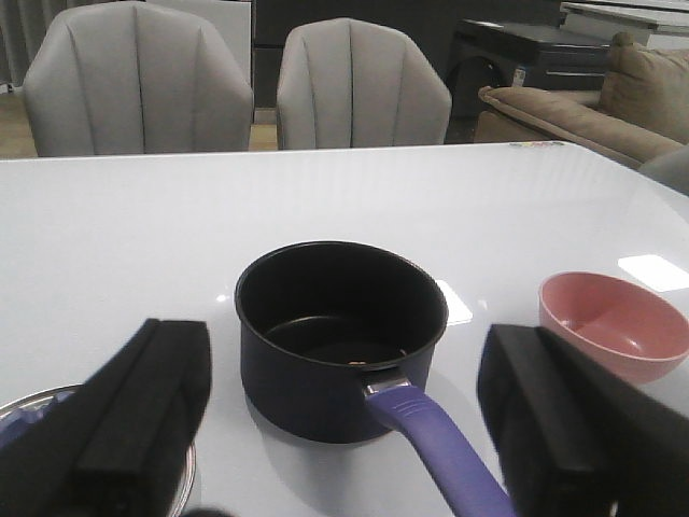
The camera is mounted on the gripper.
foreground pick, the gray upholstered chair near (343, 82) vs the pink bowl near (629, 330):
pink bowl
